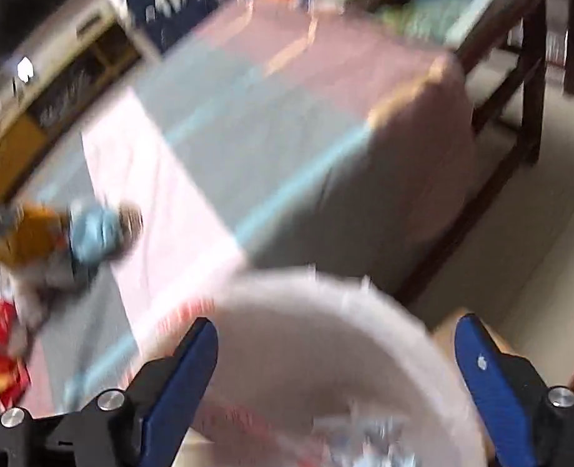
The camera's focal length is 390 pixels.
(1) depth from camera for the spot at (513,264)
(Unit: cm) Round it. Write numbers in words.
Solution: Sixty-four centimetres
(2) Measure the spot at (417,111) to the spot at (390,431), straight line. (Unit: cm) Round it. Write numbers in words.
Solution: Thirty-three centimetres
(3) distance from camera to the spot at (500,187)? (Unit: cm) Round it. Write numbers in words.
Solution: Sixty-eight centimetres
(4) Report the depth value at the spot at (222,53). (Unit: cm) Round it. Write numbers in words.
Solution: Fifty-six centimetres
